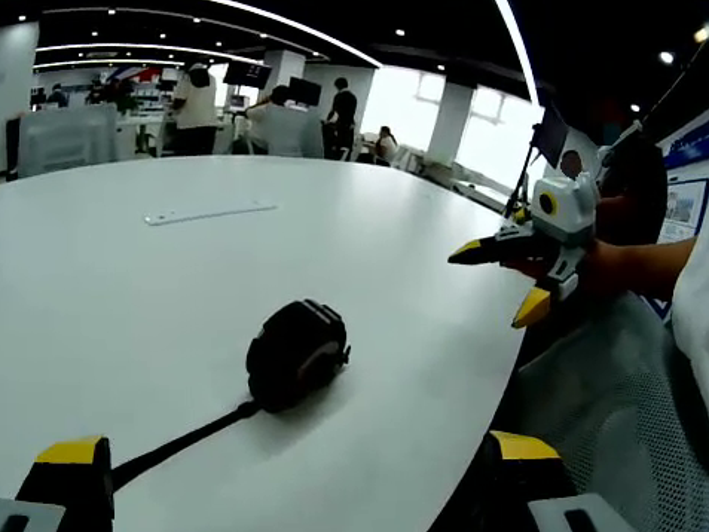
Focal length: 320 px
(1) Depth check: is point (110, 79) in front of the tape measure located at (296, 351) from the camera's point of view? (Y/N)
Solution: N
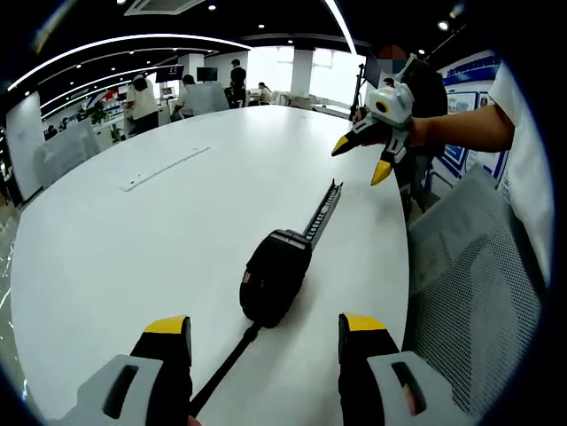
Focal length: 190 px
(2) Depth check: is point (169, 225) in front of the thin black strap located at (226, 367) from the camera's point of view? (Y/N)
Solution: N
